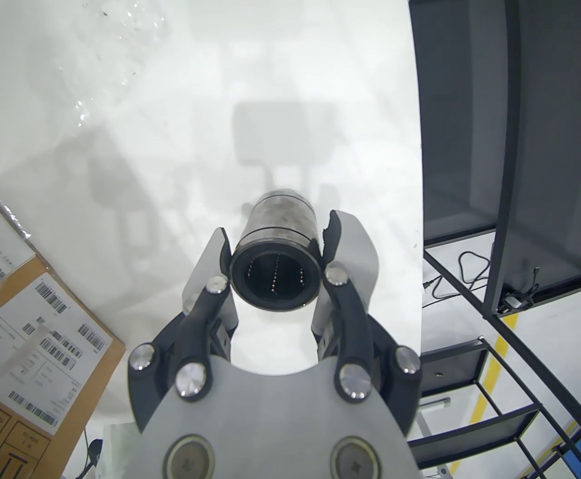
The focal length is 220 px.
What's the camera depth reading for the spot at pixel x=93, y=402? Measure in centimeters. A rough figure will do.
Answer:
18
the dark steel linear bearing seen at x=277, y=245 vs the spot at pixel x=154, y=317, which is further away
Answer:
spot at pixel x=154, y=317
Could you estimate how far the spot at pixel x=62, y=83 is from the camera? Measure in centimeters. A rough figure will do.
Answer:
13
